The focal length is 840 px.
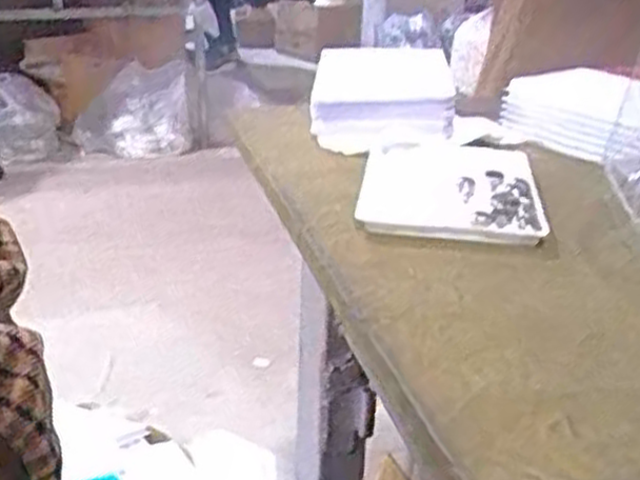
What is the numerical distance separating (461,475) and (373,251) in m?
0.165

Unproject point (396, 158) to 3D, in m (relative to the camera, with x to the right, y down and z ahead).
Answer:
(0.047, -0.050, 0.520)

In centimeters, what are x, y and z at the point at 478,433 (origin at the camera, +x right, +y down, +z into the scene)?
(5.2, 6.3, 27.7)

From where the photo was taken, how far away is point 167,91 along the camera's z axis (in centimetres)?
289.6

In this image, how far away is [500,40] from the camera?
0.936 meters

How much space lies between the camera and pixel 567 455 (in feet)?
0.894

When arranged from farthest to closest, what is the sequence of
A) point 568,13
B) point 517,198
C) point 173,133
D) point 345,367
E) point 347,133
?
point 173,133 → point 568,13 → point 345,367 → point 347,133 → point 517,198

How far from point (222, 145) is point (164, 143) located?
0.664 ft

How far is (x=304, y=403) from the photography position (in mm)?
719

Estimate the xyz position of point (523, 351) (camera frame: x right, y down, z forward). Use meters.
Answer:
(0.079, 0.043, 0.327)

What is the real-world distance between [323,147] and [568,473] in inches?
12.77

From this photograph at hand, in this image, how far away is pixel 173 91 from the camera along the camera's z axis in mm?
2880

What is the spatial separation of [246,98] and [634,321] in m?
2.625

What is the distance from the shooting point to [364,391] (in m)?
0.670

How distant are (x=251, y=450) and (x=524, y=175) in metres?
0.450

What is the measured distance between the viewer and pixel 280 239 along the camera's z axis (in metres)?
2.538

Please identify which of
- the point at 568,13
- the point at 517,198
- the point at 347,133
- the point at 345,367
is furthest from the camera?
the point at 568,13

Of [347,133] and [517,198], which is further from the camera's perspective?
[347,133]

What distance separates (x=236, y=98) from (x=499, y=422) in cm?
272.9

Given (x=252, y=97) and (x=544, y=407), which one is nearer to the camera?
(x=544, y=407)

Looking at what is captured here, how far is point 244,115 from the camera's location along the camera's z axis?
286.6 cm

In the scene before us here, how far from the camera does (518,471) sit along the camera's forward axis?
0.262 meters
